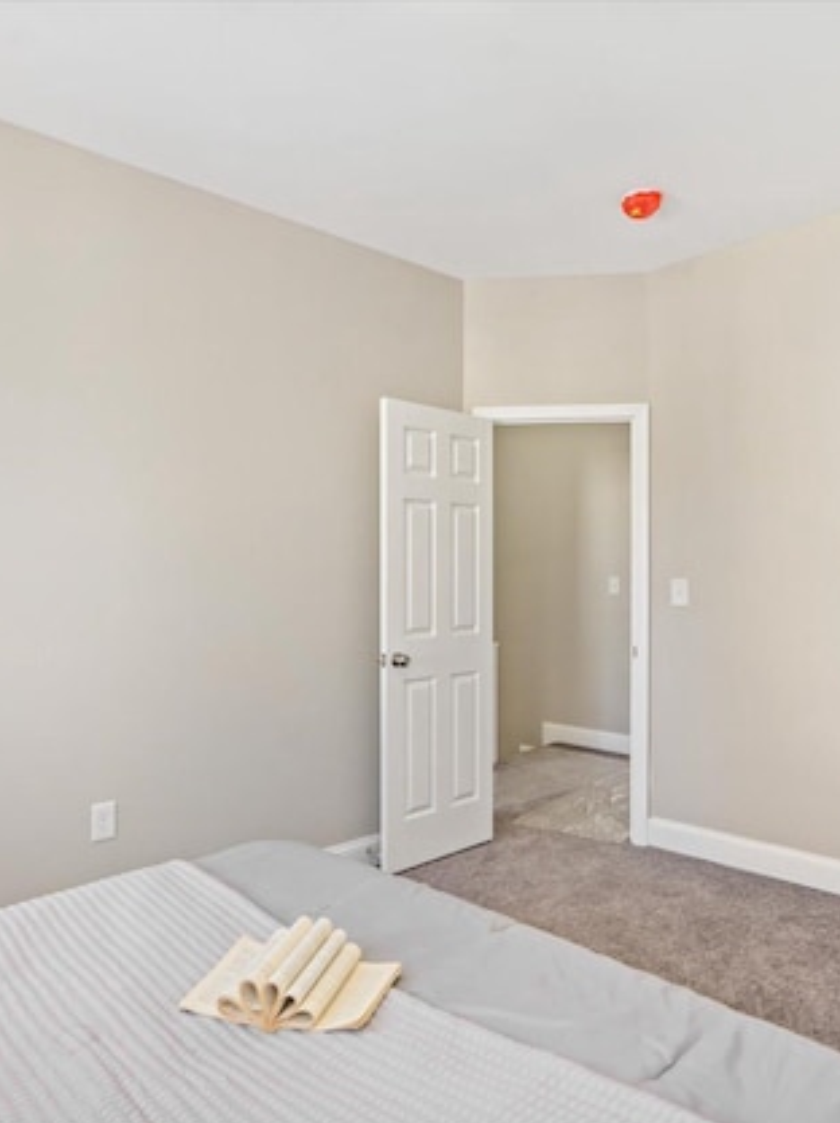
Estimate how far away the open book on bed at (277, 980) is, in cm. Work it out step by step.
Endpoints: (200, 979), (400, 979)
Real size ≈ 29.9 cm
Apparent size = 400 - 200 = 200 px
Focal length ≈ 870 px
Distance from the camera = focal length × real size / apparent size = 870 × 29.9 / 200 = 130.1 cm
